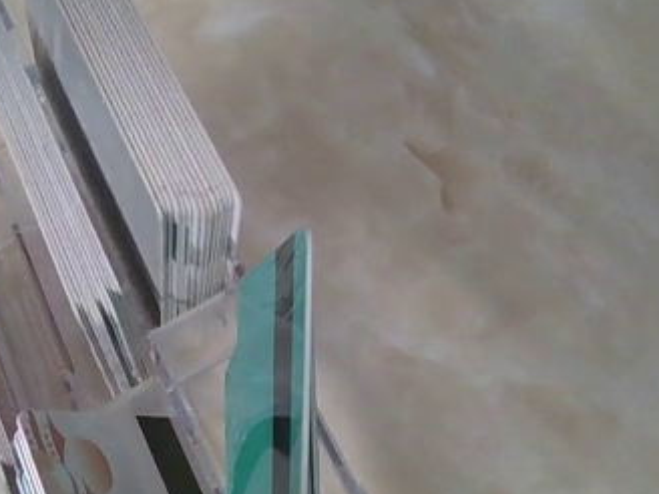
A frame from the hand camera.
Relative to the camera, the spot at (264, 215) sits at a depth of 25.9 cm.
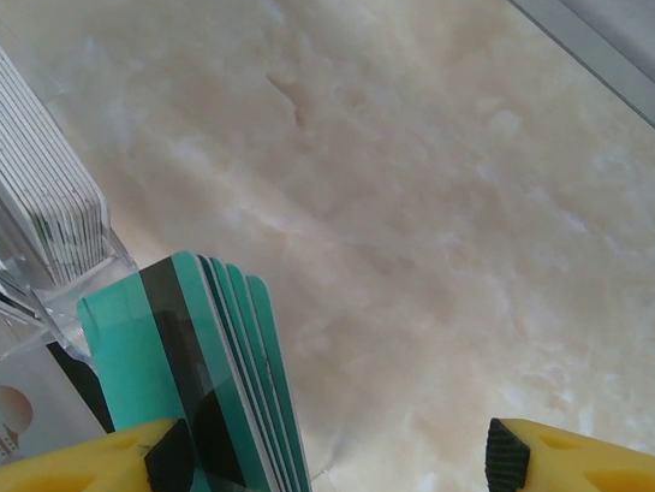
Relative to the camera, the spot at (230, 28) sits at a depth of 21.9 cm.
